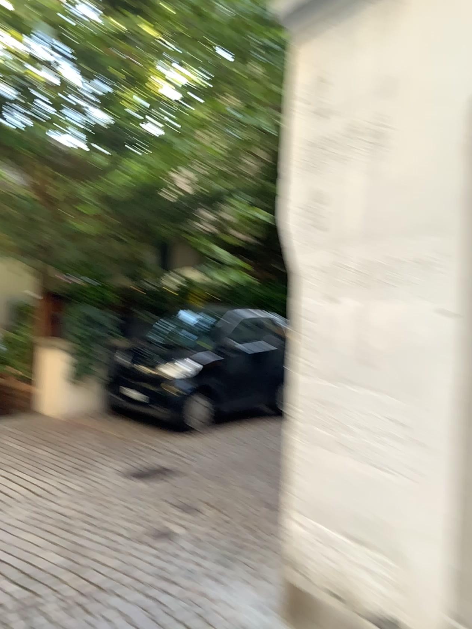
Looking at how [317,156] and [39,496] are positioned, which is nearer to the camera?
[317,156]

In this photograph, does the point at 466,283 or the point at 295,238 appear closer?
the point at 466,283

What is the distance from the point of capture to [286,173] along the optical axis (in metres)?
2.85

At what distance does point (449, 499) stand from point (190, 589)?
158 centimetres

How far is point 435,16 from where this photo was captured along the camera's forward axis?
2141mm

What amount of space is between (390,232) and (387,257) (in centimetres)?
10

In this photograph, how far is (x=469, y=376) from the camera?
1.97m

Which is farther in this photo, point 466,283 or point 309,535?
point 309,535

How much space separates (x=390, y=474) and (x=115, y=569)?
177cm

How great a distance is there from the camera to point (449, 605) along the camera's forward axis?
2.03 metres

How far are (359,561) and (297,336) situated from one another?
0.95 metres

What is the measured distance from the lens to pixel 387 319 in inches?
90.2

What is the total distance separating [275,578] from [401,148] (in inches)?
87.2

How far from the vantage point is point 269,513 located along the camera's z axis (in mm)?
4335

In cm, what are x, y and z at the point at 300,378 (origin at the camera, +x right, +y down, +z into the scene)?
(29, 29, 269)

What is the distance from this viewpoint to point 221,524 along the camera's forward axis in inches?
159

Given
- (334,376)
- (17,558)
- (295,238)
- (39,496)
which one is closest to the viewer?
(334,376)

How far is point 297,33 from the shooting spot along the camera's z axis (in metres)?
2.80

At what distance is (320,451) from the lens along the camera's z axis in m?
2.58

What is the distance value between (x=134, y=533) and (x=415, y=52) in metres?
3.13

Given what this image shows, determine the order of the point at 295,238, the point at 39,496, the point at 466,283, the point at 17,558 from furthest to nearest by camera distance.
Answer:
the point at 39,496, the point at 17,558, the point at 295,238, the point at 466,283

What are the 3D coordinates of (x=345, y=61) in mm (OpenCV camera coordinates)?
(466, -1077, 2534)

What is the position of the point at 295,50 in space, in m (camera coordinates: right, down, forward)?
(0.28, -1.25, 2.81)
